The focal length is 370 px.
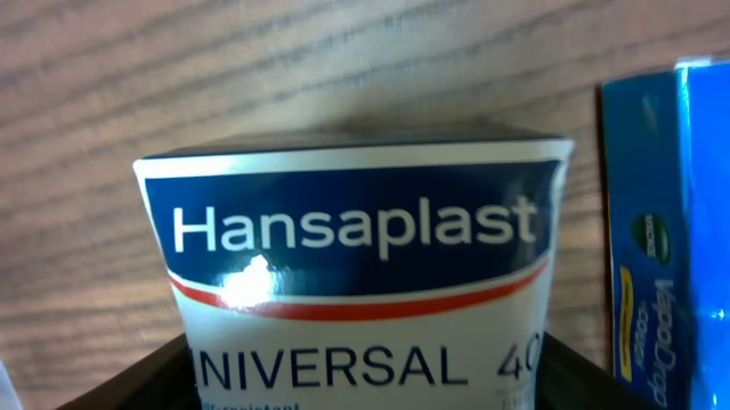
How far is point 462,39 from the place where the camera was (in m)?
0.094

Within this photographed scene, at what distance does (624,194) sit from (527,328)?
0.051 metres

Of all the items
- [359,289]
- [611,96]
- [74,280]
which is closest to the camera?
[359,289]

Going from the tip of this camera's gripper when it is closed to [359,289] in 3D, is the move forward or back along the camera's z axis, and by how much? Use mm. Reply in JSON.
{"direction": "back", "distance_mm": 35}

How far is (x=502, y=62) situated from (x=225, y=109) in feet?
0.244

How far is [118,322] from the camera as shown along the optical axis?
0.116 meters

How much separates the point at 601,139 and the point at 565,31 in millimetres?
30

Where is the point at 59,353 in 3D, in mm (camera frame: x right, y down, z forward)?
(-98, 49, 119)

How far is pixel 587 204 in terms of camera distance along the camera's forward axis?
3.97 inches

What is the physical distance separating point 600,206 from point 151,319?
0.449 feet

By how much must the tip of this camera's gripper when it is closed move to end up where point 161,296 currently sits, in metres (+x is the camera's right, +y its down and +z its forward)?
(-0.061, -0.006, 0.018)

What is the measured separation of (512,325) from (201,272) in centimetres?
5.3

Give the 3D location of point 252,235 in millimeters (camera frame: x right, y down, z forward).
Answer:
(-18, 5, 60)

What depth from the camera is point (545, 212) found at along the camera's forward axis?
0.195ft

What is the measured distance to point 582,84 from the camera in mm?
95

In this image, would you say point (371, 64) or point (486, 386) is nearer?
point (486, 386)

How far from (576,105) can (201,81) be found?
10.0cm

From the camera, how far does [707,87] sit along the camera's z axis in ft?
0.220

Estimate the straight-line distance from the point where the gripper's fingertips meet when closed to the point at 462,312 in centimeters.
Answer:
4.2

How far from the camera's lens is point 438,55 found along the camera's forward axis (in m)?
0.095

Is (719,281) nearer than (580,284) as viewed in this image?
Yes

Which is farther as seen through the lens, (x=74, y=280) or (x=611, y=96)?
(x=74, y=280)

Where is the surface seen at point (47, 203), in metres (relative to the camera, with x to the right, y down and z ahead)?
(-0.093, 0.000, 0.109)

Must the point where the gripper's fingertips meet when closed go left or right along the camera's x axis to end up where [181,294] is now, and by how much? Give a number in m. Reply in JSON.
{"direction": "left", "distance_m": 0.031}

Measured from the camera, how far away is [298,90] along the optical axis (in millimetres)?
99

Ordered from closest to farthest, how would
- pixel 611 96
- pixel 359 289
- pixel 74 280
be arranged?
1. pixel 359 289
2. pixel 611 96
3. pixel 74 280

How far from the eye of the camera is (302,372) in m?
0.062
